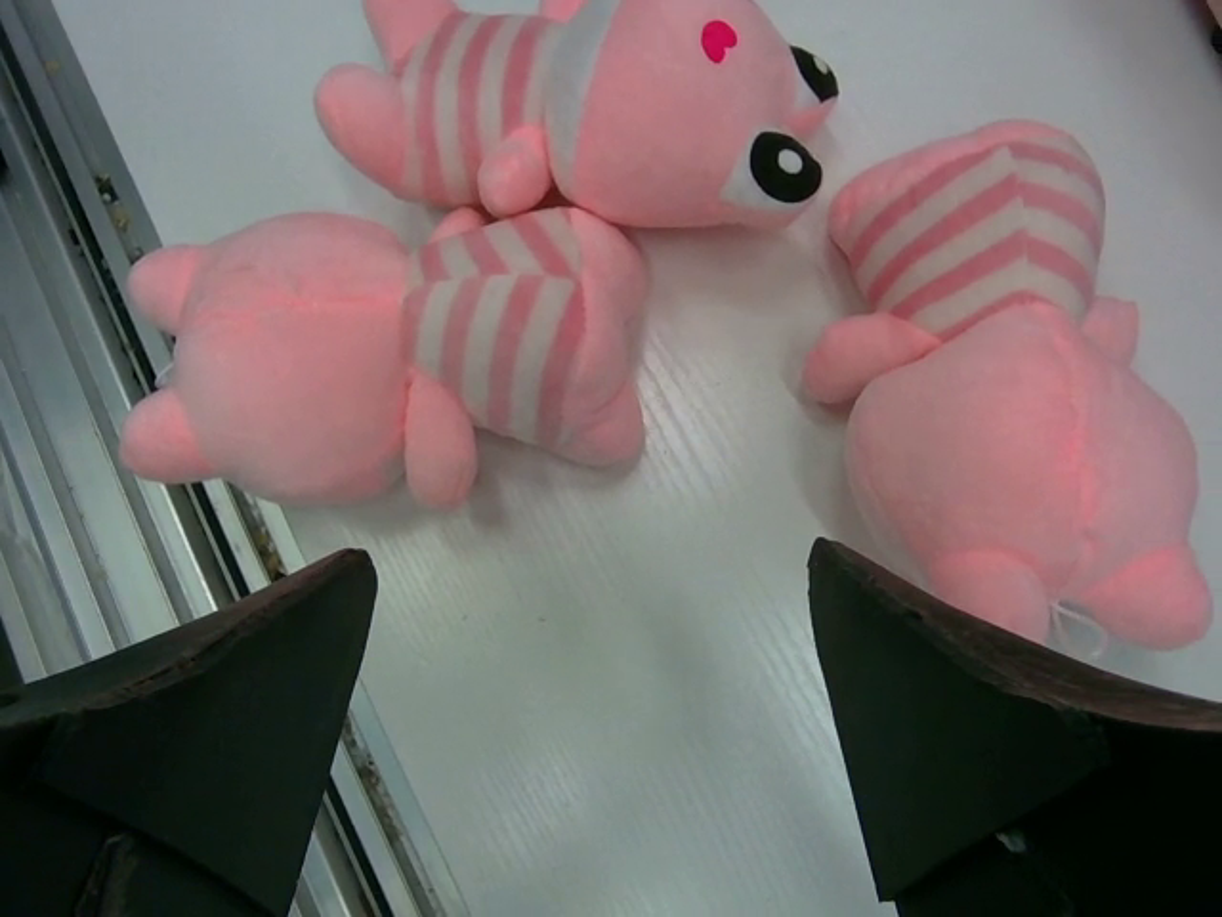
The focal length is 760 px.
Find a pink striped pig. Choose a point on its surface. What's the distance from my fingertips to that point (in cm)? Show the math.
Where the fingertips would meet: pixel (588, 562), depth: about 14.9 cm
Pink striped pig: pixel (669, 113), depth: about 25.9 cm
Ahead = object depth - fingertip depth = 25.9 - 14.9 = 11.0 cm
Right of the fingertips: about 2.4 cm
Down from the fingertips: about -14.0 cm
Straight-line distance = sqrt(ahead^2 + right^2 + down^2) = sqrt(11.0^2 + 2.4^2 + (-14.0)^2) = 18.0 cm
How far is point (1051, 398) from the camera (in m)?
0.226
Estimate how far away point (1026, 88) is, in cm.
33.4
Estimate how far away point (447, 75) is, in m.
0.290
